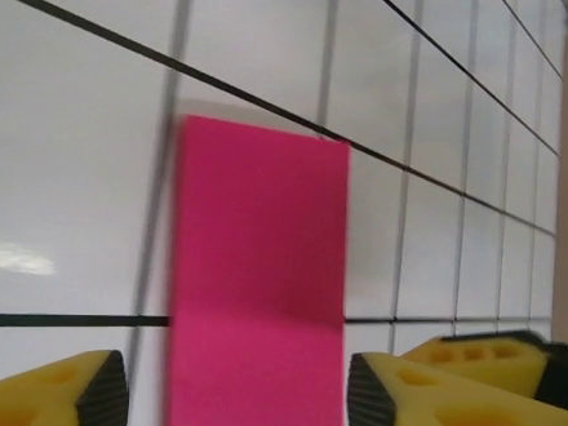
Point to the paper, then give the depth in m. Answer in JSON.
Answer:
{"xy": [258, 302], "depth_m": 0.222}

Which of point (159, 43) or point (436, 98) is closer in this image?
point (159, 43)

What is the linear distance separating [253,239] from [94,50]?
3.88 inches

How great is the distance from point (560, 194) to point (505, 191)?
0.242 meters

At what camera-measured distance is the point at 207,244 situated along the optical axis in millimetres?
204

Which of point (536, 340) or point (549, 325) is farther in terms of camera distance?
point (549, 325)

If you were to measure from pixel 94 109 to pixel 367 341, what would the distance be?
21.6 cm

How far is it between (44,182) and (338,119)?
17.3 centimetres

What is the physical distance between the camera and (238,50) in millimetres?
224

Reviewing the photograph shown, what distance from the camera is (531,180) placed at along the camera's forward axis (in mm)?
573

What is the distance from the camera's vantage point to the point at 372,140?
31.5cm

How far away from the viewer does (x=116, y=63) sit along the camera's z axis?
0.176 meters

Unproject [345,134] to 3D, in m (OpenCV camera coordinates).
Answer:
(0.034, -0.044, 0.291)

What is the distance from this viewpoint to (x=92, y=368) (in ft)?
0.263

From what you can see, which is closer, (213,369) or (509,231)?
(213,369)

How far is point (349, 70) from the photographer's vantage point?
0.293 meters

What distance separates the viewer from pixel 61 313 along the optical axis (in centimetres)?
16.3

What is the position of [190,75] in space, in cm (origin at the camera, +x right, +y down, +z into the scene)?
(-3.8, -5.6, 20.3)
